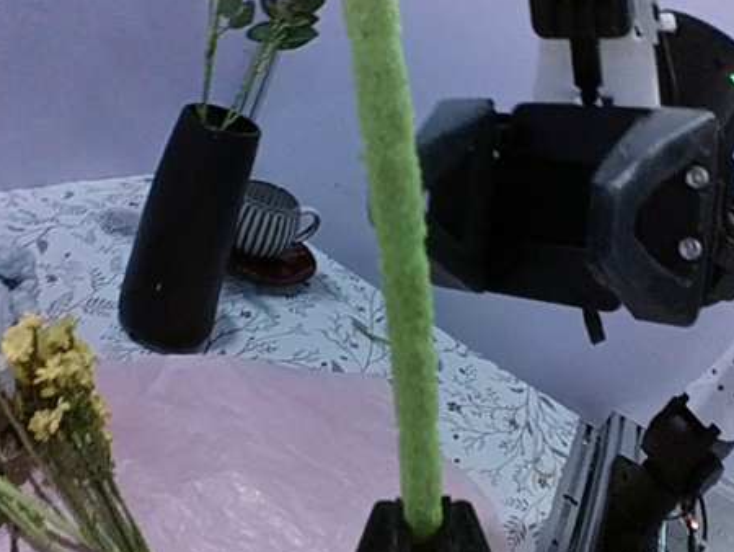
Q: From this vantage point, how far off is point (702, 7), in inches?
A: 21.6
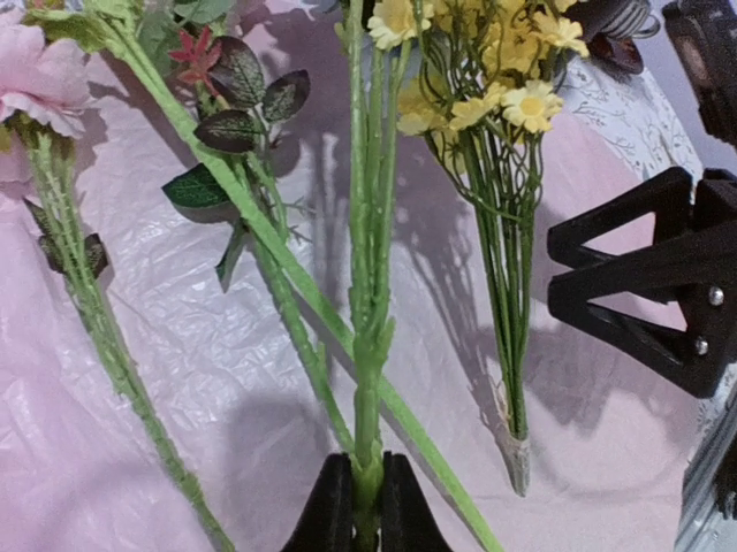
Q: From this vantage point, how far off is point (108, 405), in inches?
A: 5.3
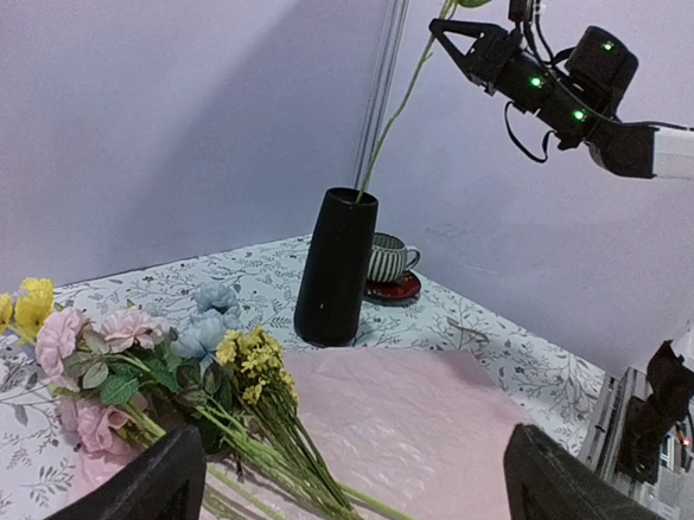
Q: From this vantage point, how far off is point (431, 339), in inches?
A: 25.2
